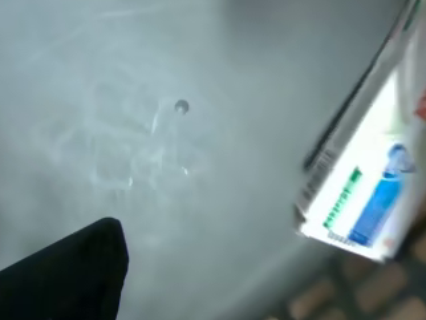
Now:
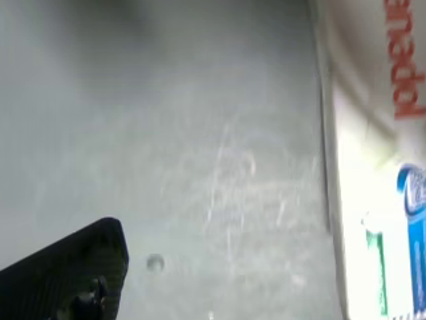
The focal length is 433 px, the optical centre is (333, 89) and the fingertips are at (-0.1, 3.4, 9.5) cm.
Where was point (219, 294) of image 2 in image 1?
[205, 157]
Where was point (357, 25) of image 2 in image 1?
out of view
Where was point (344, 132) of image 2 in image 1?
[382, 99]
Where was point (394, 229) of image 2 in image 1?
[370, 177]
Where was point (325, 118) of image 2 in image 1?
[364, 87]
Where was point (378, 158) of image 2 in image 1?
[390, 128]
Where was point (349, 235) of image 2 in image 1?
[343, 162]
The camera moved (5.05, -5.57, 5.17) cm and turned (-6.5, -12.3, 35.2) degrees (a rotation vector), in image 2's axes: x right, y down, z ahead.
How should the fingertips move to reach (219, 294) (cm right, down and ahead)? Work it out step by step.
Match in image 1: (205, 157)
Lens distortion: small
Corrected for the turn = (205, 157) rotated by (6.5, 12.3, -35.2) degrees = (342, 140)
Parallax in y = 140 - 294 = -154 px
Pixels from centre = 140 - 89 = 51 px
Depth = (focal length × move down - pixels from centre × move ahead) / parallax = (433 × (-5.57) - 51 × 5.17) / (-154) = (-2411.81 - 263.67) / (-154) = -2675.48 / (-154) = 17.4 cm
Right of the camera = (x - centre x) × depth / focal length = (219 - 333) × 17.4 / 433 = -4.6 cm
Down from the camera = (y - centre y) × depth / focal length = (294 - 89) × 17.4 / 433 = 8.2 cm
Offset = (right, down, depth) - fingertips = (-4.6, 8.2, 17.4) - (-0.1, 3.4, 9.5) = (-4.5, 4.8, 7.9) cm
If I closed now, would that point be between the fingertips? no
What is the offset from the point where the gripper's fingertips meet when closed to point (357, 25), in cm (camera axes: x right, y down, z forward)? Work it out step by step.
Match in image 1: out of view, so can't triangulate
Depth by eye ≈ 13.5 cm
Right of the camera = (x - centre x) × depth / focal length = (357 - 333) × 13.5 / 433 = 0.7 cm
Down from the camera = (y - centre y) × depth / focal length = (25 - 89) × 13.5 / 433 = -2.0 cm
Offset = (right, down, depth) - fingertips = (0.7, -2.0, 13.5) - (-0.1, 3.4, 9.5) = (0.8, -5.4, 4.0) cm
If I closed now, would that point be between the fingertips? no
